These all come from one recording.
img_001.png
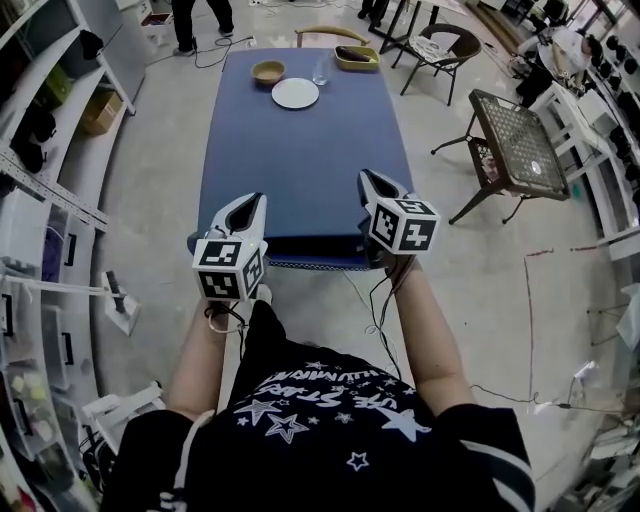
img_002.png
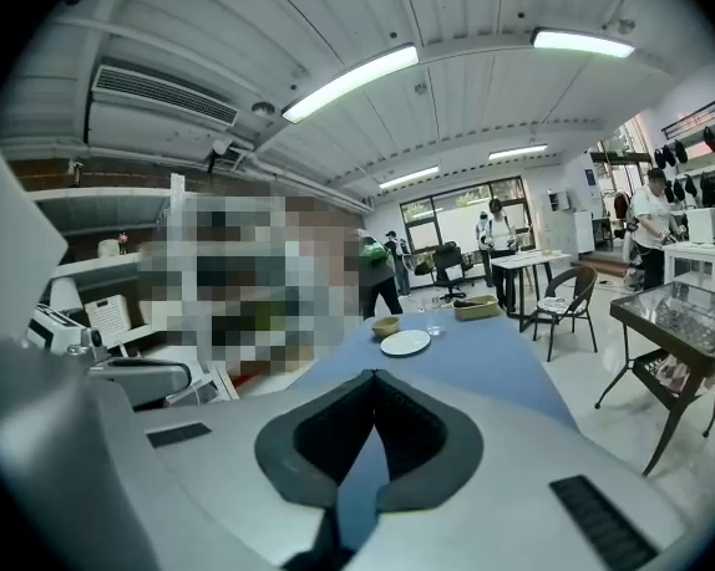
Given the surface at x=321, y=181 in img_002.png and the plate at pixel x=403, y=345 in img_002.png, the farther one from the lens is the surface at x=321, y=181 in img_002.png.
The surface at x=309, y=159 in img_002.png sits 2.69m from the camera.
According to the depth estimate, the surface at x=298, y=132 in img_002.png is 1.99m from the camera.
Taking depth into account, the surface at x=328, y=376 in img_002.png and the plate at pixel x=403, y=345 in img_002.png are 0.25m apart.
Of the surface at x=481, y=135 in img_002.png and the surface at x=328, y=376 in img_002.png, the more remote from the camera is the surface at x=481, y=135 in img_002.png.
